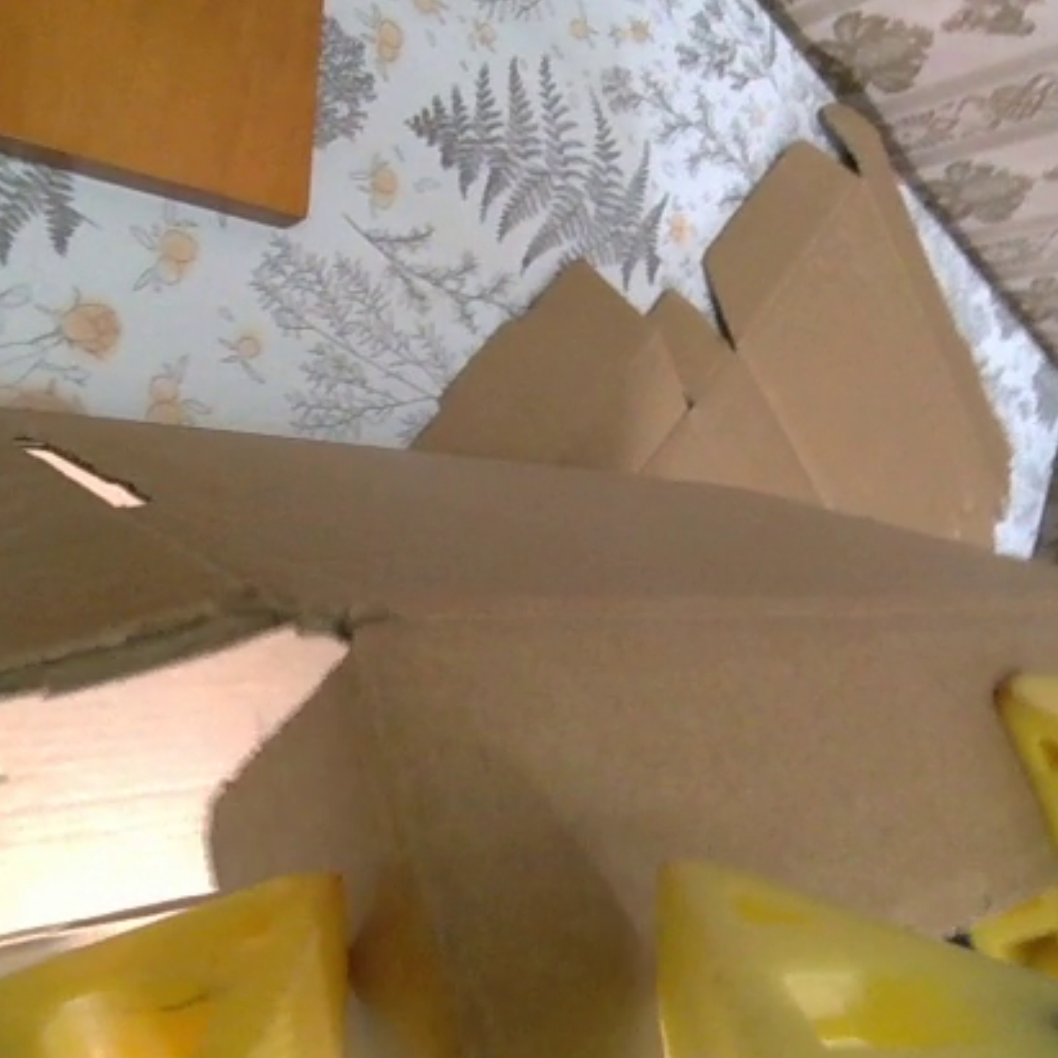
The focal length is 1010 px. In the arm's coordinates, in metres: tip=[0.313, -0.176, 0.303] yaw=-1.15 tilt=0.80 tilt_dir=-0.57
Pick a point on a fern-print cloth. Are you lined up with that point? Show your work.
Fern-print cloth: pixel (565, 93)
Where the gripper would land if lowered straight down: (504, 914)
Offset right in the image ≈ 0.278 m
Offset up in the image ≈ 0.228 m
Image right, in the arm's axes = (cos(yaw), sin(yaw)) = (cos(-1.15), sin(-1.15)) = (0.408, -0.913)
Image up, in the arm's axes = (-sin(yaw), cos(yaw)) = (0.913, 0.408)
Move = offset right · image right + offset up · image up = 0.278 · (0.408, -0.913) + 0.228 · (0.913, 0.408) = (0.322, -0.161) m
Goal = tip + move = (0.313, -0.176) + (0.322, -0.161) = (0.635, -0.337) m
Length of the move = √(0.322² + (-0.161)²) = 0.360 m
Lined up (within 0.02 m)? 0.360 ≥ 0.02, so no
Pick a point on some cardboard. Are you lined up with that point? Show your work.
Cardboard: pixel (490, 688)
Where the gripper would land if lowered straight down: (504, 914)
Offset right in the image ≈ 0.007 m
Offset up in the image ≈ 0.019 m
Image right, in the arm's axes = (cos(yaw), sin(yaw)) = (cos(-1.15), sin(-1.15)) = (0.408, -0.913)
Image up, in the arm's axes = (-sin(yaw), cos(yaw)) = (0.913, 0.408)
Move = offset right · image right + offset up · image up = 0.007 · (0.408, -0.913) + 0.019 · (0.913, 0.408) = (0.020, 0.001) m
Goal = tip + move = (0.313, -0.176) + (0.020, 0.001) = (0.333, -0.175) m
Length of the move = √(0.020² + 0.001²) = 0.02002 m
Lined up (within 0.02 m)? 0.02002 ≥ 0.02, so no
